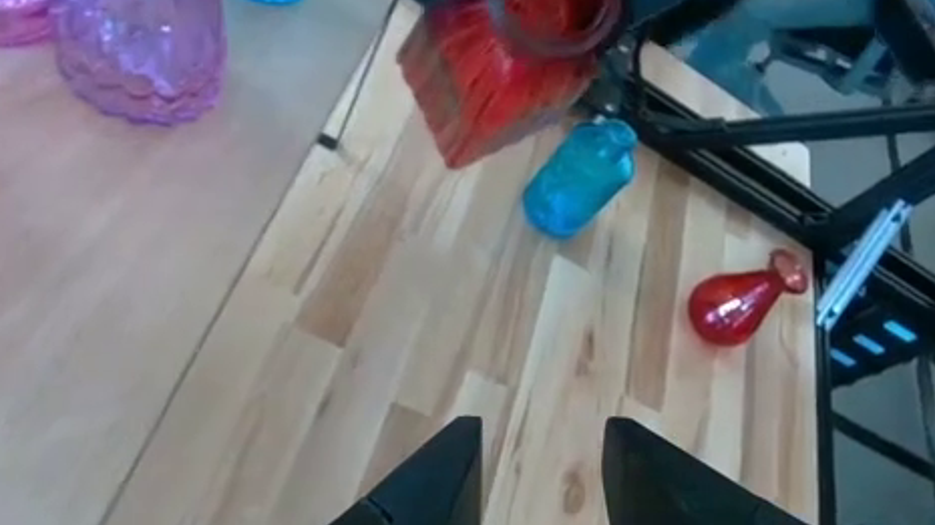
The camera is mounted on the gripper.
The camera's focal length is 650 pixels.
The arm brings its fingertips to the pink vase at (137, 13) by translating the gripper 150 millimeters to the left, 87 millimeters up and 184 millimeters forward.
Seen from the gripper's frame, the fingertips reach the blue vase at (590, 169) by moving 67 millimeters to the right, 0 millimeters up and 442 millimeters forward.
